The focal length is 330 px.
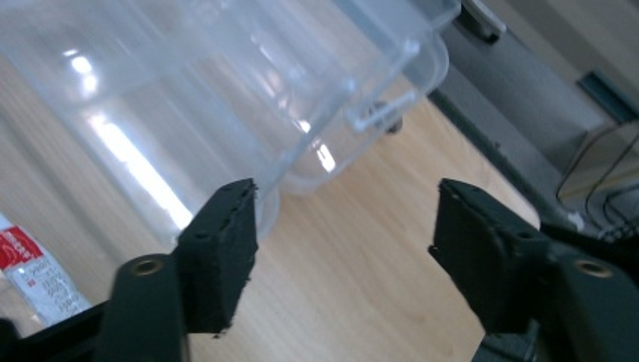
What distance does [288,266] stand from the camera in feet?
1.01

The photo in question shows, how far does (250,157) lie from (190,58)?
136 millimetres

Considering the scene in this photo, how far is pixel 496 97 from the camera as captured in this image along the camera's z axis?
65.01 inches

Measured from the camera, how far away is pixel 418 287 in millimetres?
344

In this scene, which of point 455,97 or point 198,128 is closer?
point 198,128

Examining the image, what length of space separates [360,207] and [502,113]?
5.150 feet

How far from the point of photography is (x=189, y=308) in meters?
0.07

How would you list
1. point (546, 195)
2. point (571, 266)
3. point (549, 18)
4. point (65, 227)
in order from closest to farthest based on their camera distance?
point (571, 266) → point (65, 227) → point (549, 18) → point (546, 195)

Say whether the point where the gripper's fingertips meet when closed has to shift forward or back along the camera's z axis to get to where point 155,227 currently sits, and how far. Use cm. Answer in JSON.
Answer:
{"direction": "forward", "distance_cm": 17.1}

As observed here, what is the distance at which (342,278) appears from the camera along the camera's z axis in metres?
0.32

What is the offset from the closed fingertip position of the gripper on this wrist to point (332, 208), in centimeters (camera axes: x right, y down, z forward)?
(0.5, 2.3, 23.4)

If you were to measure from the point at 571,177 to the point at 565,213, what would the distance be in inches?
7.84

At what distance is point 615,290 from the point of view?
56 millimetres

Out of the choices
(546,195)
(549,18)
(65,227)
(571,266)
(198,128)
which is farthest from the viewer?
(546,195)

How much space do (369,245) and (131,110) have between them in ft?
0.89

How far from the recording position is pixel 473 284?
0.262 feet

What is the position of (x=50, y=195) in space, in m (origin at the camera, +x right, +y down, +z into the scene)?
(-0.219, 0.012, 0.265)

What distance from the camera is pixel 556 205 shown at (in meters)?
1.48

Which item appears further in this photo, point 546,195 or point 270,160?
point 546,195

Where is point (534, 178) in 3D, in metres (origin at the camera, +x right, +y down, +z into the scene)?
(0.997, -0.009, 1.508)

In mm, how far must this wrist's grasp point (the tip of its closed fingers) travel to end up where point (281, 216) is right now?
219

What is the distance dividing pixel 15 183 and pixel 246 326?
218 millimetres

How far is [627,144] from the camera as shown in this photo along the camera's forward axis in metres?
1.35

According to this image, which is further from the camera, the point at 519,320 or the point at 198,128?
the point at 198,128

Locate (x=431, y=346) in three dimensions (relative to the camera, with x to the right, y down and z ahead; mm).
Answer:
(112, 164, 323)

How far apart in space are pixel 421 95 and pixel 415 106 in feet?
0.07

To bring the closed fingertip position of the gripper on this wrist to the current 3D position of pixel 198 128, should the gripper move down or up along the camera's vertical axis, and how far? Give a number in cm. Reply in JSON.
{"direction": "up", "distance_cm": 5.9}
